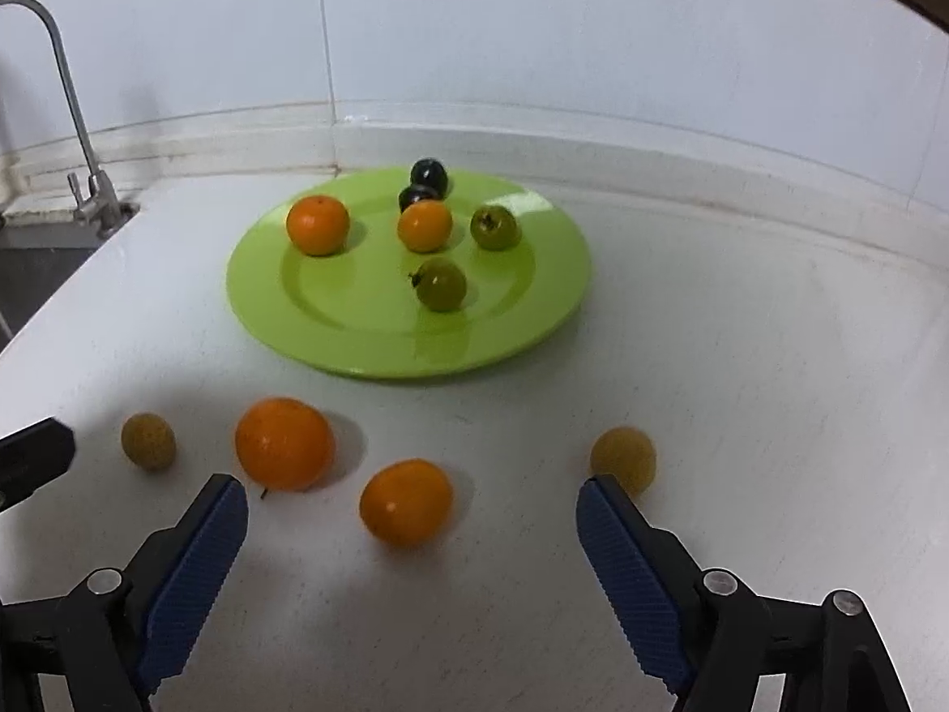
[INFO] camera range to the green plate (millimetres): 242
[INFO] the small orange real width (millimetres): 34
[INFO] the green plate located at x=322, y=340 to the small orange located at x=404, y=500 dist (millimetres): 103
